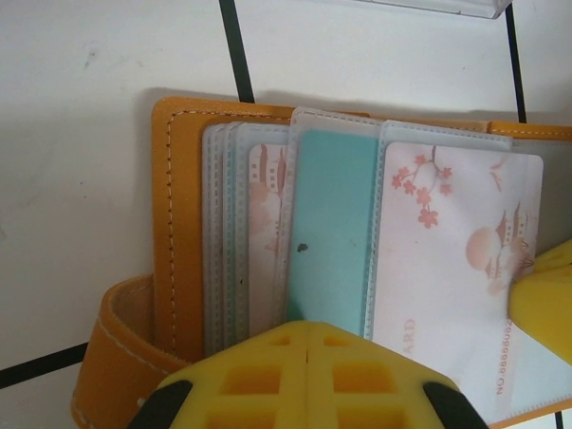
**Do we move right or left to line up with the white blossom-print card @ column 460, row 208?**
right

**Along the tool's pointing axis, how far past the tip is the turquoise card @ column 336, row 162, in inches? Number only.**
0.7

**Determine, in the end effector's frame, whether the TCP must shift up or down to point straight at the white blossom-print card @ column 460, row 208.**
up

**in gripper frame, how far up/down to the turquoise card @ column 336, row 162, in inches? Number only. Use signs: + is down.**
-1.6

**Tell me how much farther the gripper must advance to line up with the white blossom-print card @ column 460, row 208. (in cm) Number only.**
2.6

